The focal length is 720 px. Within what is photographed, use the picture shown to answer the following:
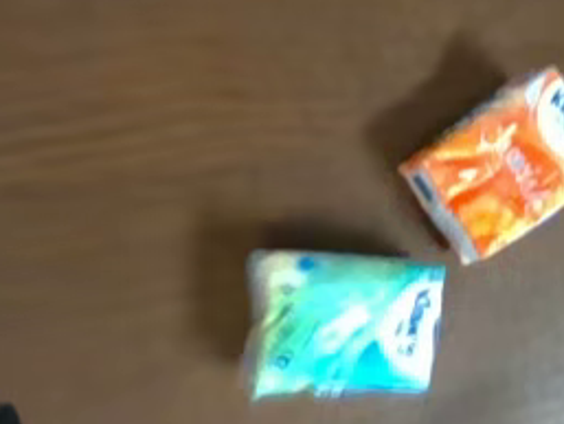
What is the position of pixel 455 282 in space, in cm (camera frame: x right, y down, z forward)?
(7.6, 3.0, 30.3)

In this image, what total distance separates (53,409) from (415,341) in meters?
0.135

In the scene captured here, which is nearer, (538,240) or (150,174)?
(150,174)

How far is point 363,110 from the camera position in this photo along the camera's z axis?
0.975 ft

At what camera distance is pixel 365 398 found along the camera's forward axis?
29.6 cm

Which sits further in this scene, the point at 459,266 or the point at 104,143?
the point at 459,266

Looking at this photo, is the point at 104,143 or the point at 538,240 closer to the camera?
the point at 104,143

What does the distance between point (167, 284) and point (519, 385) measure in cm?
15.8

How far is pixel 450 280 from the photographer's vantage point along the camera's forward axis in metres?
0.303

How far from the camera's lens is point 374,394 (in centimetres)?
29.6

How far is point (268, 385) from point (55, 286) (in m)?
0.086

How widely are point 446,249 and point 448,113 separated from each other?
5.9cm

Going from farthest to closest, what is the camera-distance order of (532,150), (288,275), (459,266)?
(459,266)
(532,150)
(288,275)

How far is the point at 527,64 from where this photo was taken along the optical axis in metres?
0.311

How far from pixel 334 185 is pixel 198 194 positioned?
5.5 cm

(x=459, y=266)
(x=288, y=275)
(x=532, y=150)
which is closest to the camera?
(x=288, y=275)

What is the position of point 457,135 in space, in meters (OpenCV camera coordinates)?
(0.070, -0.031, 0.277)

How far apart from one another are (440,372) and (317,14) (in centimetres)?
16.0

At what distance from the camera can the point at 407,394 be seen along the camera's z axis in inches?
11.78

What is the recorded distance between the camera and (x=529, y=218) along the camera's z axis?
0.910 feet

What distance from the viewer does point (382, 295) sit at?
0.264m

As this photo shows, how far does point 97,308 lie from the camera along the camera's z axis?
0.913 ft

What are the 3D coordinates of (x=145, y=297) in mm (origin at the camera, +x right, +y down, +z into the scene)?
(-50, 32, 282)
